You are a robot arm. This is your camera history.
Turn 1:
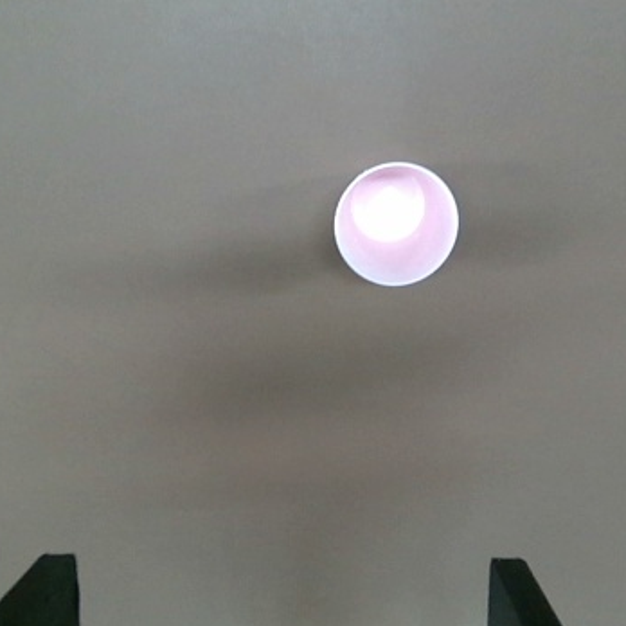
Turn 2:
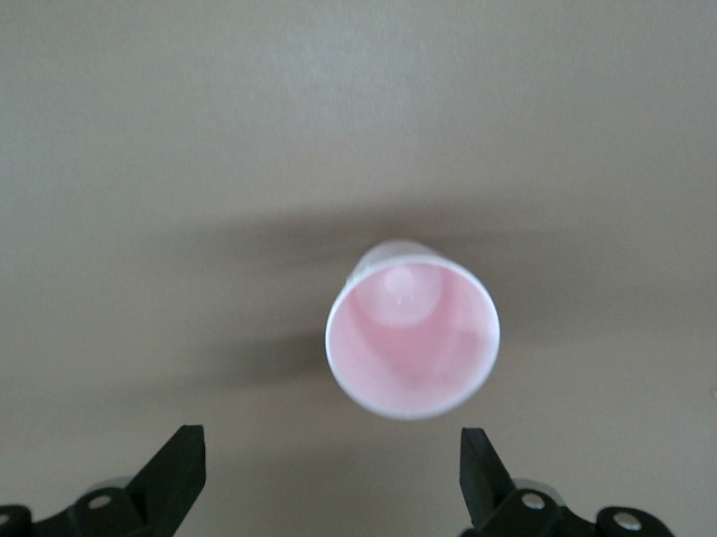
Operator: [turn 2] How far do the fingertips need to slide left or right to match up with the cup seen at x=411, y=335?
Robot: Right by 0.040 metres
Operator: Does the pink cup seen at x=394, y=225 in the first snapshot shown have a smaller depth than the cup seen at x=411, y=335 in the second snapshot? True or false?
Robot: False
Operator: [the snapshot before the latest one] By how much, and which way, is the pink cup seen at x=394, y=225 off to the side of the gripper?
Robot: Right by 0.056 metres
